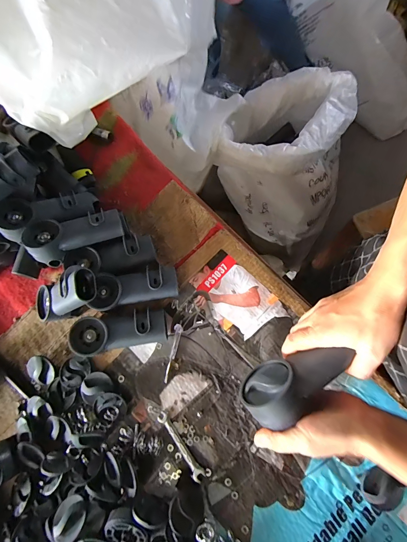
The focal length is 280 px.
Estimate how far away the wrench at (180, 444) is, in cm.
47.6
